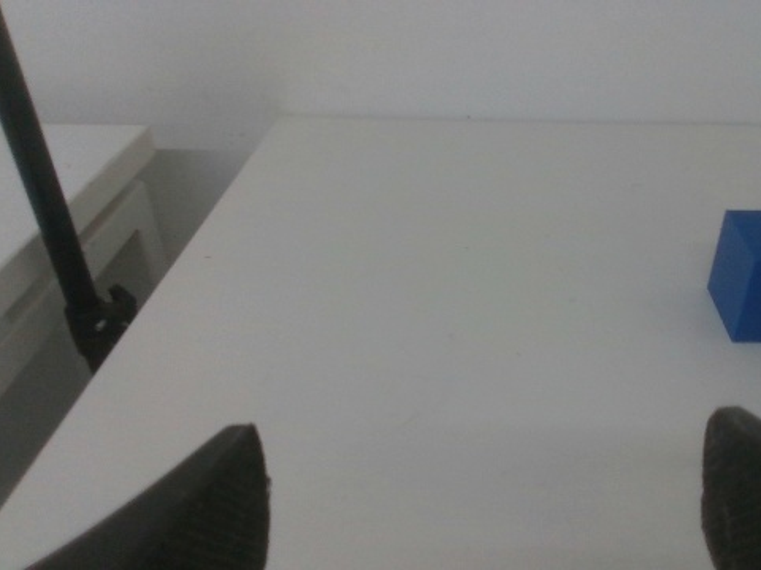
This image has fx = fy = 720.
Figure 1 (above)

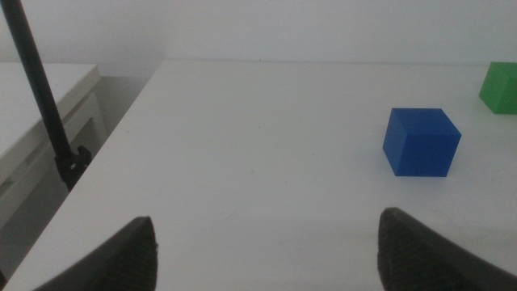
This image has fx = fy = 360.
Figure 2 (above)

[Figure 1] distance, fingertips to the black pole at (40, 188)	39.8 cm
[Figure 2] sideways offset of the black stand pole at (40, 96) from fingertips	Left by 24.9 cm
